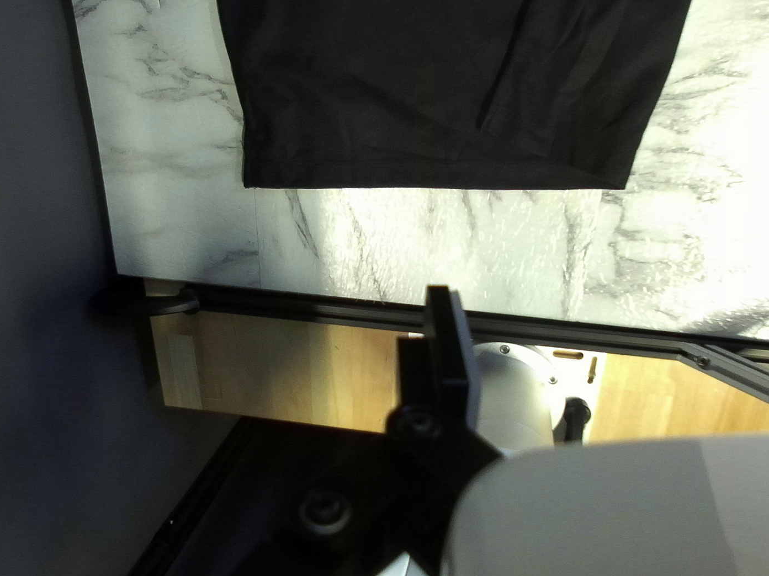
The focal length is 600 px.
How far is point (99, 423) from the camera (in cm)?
64.0
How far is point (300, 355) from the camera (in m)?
0.636
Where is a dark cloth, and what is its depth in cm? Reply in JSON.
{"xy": [425, 94], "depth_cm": 48.0}
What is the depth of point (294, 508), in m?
0.092
